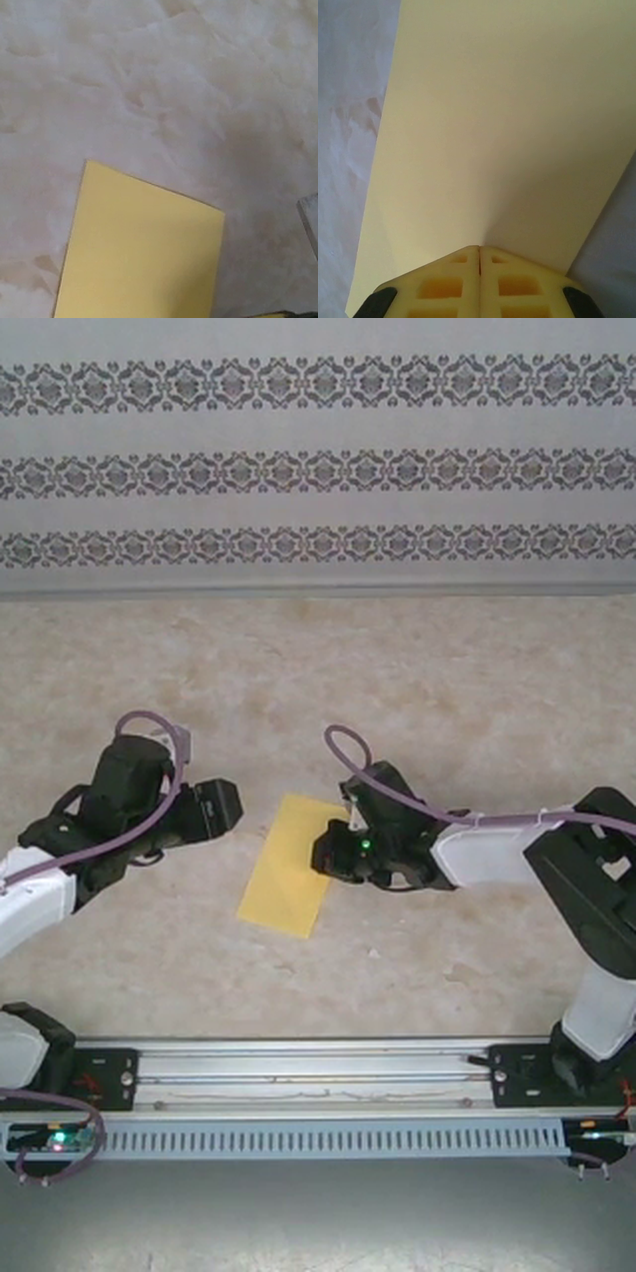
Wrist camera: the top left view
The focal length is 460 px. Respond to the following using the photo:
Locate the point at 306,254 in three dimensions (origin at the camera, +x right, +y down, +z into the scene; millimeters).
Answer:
(107, 70, 344)

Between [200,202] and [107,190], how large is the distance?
6.9 cm

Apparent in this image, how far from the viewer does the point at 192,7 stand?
1.115ft

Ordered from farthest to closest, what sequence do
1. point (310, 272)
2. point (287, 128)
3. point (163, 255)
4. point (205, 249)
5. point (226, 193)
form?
point (287, 128) → point (310, 272) → point (226, 193) → point (205, 249) → point (163, 255)

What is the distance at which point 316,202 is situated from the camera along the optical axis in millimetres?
224

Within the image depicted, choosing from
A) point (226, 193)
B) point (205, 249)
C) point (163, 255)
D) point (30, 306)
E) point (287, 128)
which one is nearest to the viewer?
point (30, 306)

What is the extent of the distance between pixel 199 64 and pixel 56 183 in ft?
0.47

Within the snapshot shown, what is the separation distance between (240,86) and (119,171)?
0.13 meters

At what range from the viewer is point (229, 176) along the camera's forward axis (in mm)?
316

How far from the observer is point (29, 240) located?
217 millimetres

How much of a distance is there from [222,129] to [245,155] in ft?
0.08

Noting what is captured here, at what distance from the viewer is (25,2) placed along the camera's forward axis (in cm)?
25.5

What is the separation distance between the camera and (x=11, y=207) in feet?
0.71

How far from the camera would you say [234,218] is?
309mm

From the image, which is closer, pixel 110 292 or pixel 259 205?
pixel 110 292

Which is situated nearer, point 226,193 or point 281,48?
point 226,193

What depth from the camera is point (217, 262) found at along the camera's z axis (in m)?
0.29

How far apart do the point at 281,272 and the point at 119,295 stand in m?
0.13

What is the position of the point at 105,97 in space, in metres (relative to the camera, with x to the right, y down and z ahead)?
(-0.032, -0.036, 0.270)

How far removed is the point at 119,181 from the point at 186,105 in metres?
0.08

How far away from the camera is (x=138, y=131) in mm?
279

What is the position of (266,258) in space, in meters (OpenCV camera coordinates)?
(0.072, 0.067, 0.317)

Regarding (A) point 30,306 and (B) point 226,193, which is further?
(B) point 226,193
